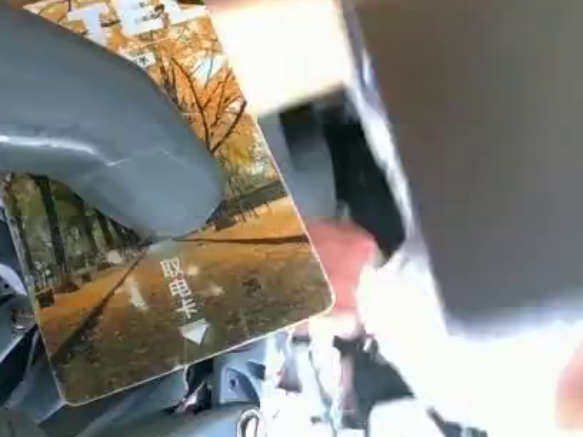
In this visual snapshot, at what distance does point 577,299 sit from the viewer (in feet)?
0.690

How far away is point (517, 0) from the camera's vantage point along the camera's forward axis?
24.6cm

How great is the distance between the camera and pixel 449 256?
0.224 meters

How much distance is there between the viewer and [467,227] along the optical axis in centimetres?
22.6

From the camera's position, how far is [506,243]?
222 mm

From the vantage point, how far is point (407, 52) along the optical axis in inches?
9.77

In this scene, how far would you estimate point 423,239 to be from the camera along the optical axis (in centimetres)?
22.8

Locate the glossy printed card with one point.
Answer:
[183, 297]

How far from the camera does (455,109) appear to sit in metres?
0.240
